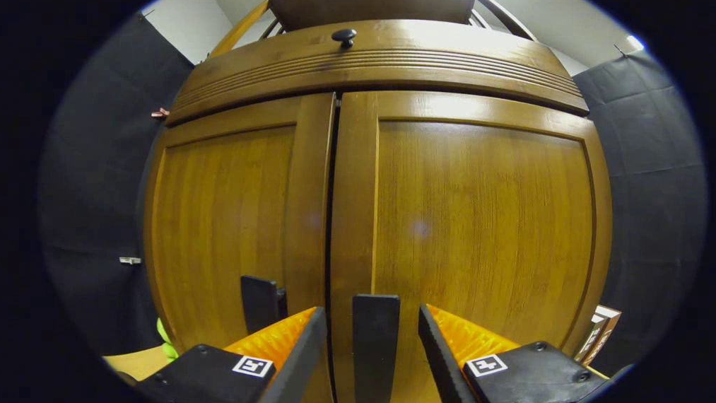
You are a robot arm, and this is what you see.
### What distance is the point at column 529, row 131 from the camera at, in mm? Use a full sentence.
Seen from the camera, the point at column 529, row 131 lies at a depth of 153 millimetres.

### Which has the larger depth value, the point at column 292, row 247 or the point at column 455, row 278? Use a full sentence.
Seen from the camera, of the point at column 292, row 247 and the point at column 455, row 278 the further one is the point at column 292, row 247.

### At what distance from the camera does the point at column 473, row 124 appear, in mm? Use a full sentence.
The point at column 473, row 124 has a depth from the camera of 163 millimetres.

